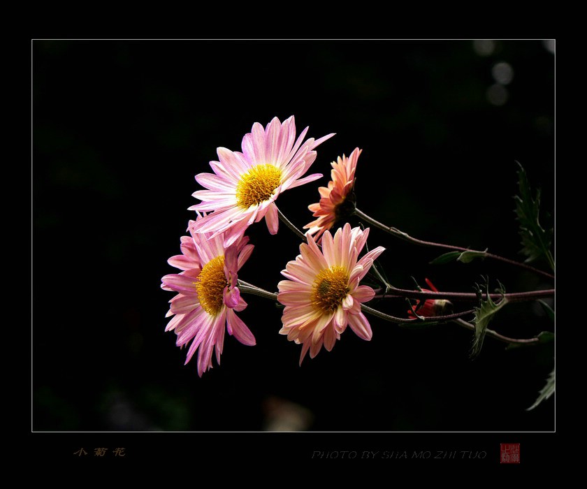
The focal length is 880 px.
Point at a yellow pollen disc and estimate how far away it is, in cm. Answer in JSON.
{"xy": [212, 285], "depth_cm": 28.2}
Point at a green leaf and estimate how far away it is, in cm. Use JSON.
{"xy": [532, 223], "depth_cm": 31.6}
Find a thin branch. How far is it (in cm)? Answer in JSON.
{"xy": [444, 246], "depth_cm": 28.6}
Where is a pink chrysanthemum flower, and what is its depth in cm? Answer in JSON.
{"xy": [207, 295], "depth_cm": 28.2}
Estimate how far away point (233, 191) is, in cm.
29.3
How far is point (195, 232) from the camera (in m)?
0.278
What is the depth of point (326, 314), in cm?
26.5
